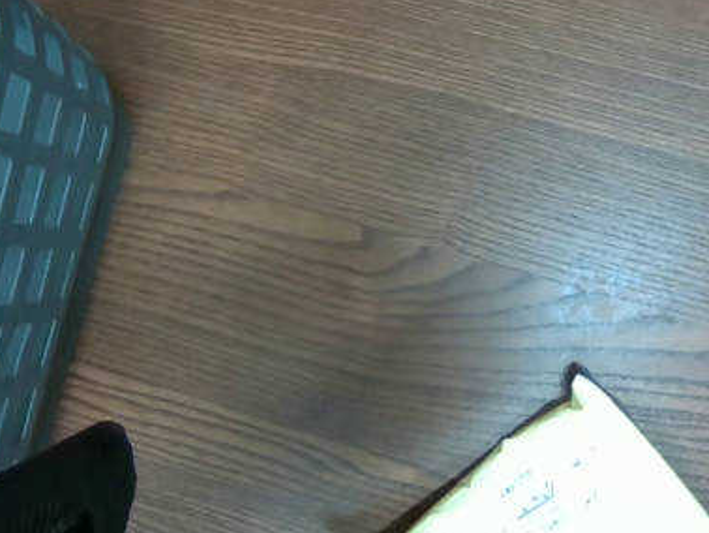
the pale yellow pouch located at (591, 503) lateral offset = 8 cm right
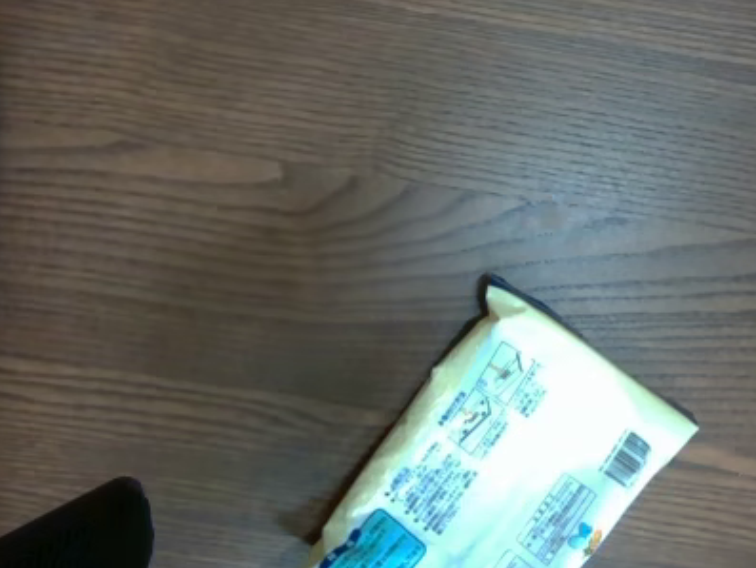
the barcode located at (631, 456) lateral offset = 8 cm right
